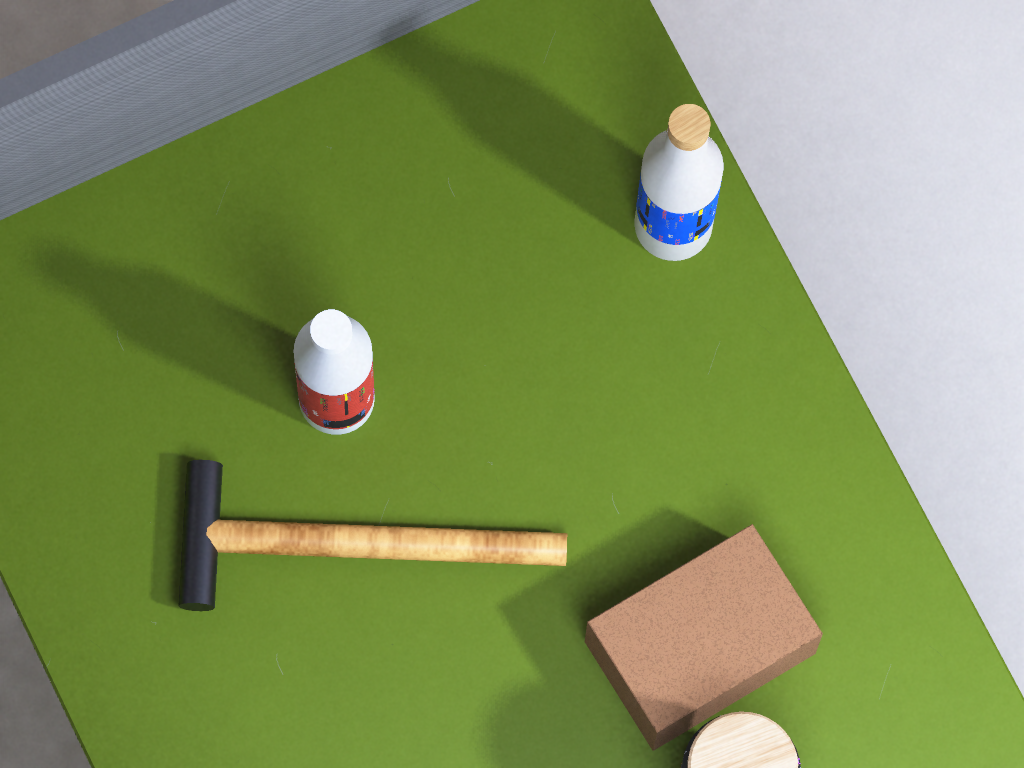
Input: For the log: distance between the bottle at (679, 187) and the hammer at (331, 540)?
Output: 1.2ft.
Input: What's the depth of the bottle at (679, 187) in this frame?
Output: 10.9ft.
Input: Which is more close to camera, the hammer at (331, 540) or the spot at (890, 133)?
Output: The hammer at (331, 540).
Input: depth from camera for the box at (702, 637)
Output: 10.9ft.
